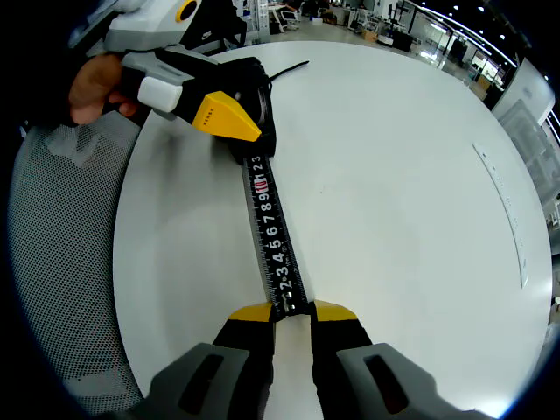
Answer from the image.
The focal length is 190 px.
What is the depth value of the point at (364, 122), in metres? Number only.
0.199
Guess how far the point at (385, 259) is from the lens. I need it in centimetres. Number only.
13.7
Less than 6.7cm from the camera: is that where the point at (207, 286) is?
No
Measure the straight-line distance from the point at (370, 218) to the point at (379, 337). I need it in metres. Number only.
0.104
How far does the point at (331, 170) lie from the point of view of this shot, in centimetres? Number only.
17.0
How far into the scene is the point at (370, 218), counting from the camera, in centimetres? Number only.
15.1
